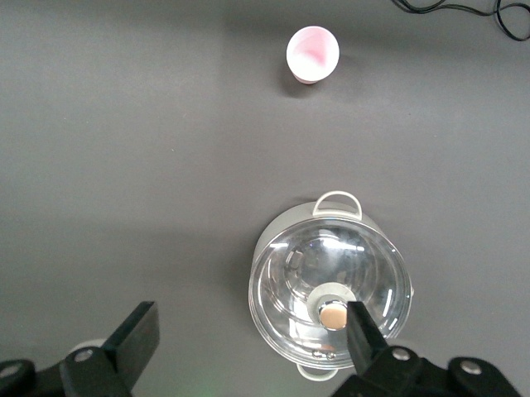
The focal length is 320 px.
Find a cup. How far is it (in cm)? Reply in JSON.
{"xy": [313, 51], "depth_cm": 52.9}
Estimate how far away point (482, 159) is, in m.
0.56
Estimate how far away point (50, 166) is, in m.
0.59
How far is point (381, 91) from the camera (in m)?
0.55
